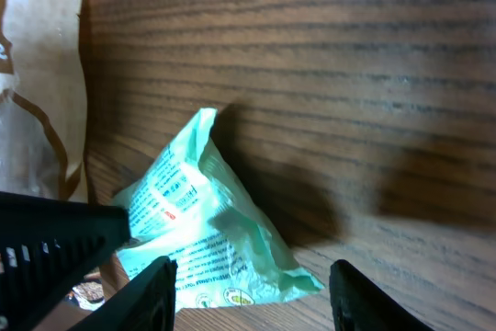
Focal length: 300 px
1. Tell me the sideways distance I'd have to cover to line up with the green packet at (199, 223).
It comes to 0.024 metres to the left.
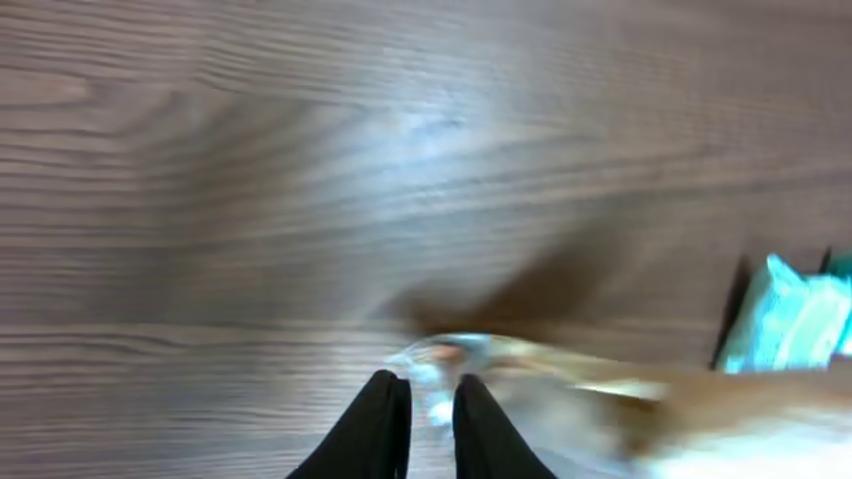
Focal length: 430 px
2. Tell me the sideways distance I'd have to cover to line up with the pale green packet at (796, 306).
It comes to 0.246 metres to the right.
